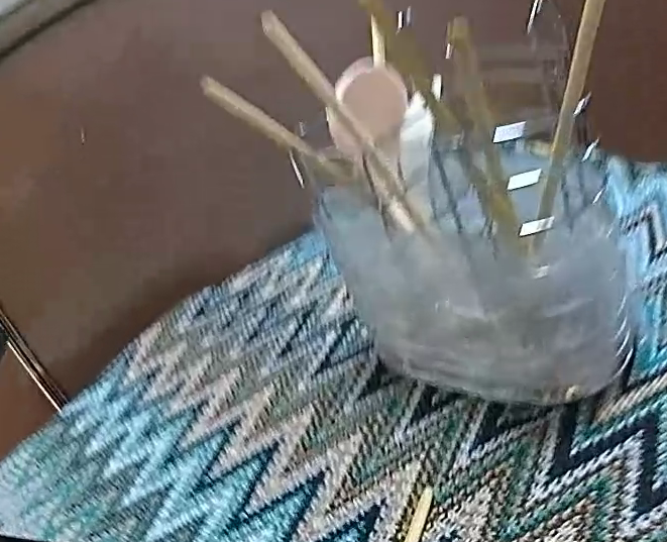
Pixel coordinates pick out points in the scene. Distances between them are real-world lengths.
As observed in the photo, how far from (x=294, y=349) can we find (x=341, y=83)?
0.175m

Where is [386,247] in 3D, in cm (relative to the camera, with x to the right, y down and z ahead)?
(2.2, -1.0, 26.3)

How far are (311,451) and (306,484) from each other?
0.070 feet

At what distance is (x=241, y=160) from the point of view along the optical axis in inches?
20.23

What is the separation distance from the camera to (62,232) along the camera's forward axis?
48.8 cm

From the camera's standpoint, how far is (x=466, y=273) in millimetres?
240

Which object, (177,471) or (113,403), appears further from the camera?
(113,403)

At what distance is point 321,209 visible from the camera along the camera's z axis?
28.6cm

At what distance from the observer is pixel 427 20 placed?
51.1cm

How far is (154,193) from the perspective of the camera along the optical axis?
1.644ft

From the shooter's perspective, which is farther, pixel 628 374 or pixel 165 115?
pixel 165 115

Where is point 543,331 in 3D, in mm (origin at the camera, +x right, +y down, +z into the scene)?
(83, 23, 237)

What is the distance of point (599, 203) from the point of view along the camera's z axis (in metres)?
0.226

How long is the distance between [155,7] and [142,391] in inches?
11.31

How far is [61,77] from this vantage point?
1.451 ft

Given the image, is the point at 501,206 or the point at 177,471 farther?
the point at 177,471

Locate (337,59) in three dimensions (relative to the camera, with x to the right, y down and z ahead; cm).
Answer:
(-0.6, -17.8, 50.3)

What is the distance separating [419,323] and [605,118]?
434 mm

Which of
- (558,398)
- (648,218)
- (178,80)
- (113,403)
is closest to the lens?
(558,398)

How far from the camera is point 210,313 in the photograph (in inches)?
18.74

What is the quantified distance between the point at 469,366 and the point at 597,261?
0.253ft

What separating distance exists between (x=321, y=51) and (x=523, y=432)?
1.196 feet

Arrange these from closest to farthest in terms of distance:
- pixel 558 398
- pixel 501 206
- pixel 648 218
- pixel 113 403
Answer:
pixel 501 206
pixel 558 398
pixel 648 218
pixel 113 403
